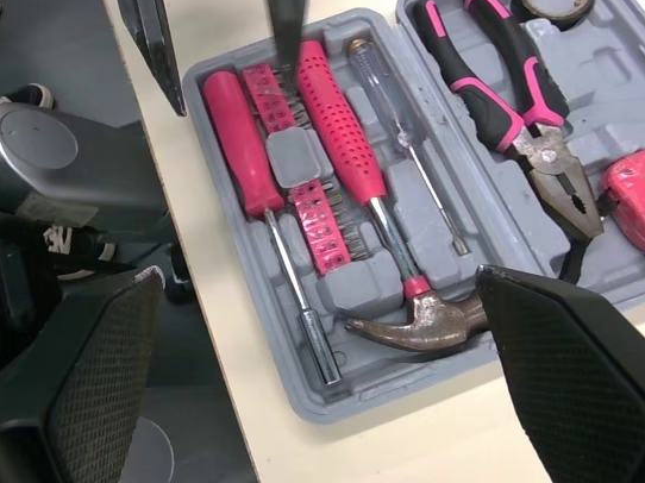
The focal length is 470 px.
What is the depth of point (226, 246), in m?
0.243
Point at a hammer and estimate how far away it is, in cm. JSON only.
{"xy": [442, 324], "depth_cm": 20.7}
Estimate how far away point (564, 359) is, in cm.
7.1
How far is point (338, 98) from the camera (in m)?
0.248
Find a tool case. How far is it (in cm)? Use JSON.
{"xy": [606, 63], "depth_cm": 25.0}
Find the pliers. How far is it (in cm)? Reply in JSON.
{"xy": [528, 135], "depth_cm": 23.2}
